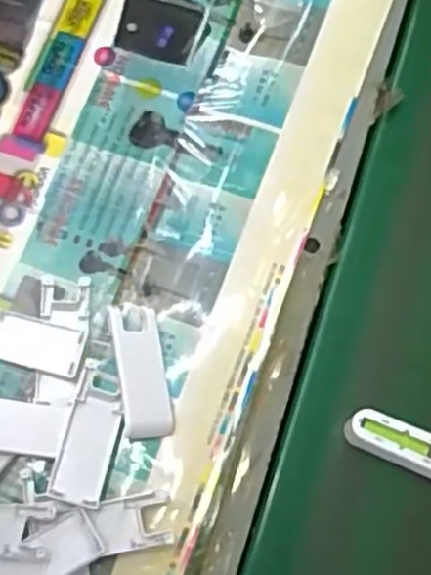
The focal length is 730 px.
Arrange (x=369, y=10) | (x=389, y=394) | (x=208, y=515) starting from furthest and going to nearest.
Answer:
(x=369, y=10) → (x=389, y=394) → (x=208, y=515)

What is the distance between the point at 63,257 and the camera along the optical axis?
0.59m

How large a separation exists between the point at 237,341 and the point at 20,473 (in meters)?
0.20

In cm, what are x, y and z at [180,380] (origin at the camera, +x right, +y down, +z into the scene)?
(-2.8, 7.4, 57.0)

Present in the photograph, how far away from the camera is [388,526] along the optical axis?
565 mm

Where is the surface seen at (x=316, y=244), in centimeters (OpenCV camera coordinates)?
(8.0, -3.2, 61.1)

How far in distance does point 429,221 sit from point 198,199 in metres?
0.19

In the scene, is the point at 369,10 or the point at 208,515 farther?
the point at 369,10

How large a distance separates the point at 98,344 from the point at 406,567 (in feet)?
0.95

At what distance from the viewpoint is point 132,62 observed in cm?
64.5

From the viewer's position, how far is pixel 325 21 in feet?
2.19

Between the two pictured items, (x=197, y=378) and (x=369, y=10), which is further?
(x=369, y=10)

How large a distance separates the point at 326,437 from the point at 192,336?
0.13 metres

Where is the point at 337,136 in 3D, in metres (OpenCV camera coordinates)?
(0.099, -0.122, 0.637)

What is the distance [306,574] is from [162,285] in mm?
254

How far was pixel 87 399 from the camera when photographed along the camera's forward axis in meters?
0.54

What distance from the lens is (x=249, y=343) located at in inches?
22.65

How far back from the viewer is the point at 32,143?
61.6 cm

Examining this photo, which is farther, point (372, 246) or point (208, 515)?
point (372, 246)

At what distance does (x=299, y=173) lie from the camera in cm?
62.5

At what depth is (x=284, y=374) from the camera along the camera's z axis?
57.7cm

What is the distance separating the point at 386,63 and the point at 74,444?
0.41m

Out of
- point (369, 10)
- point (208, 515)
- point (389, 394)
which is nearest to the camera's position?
point (208, 515)
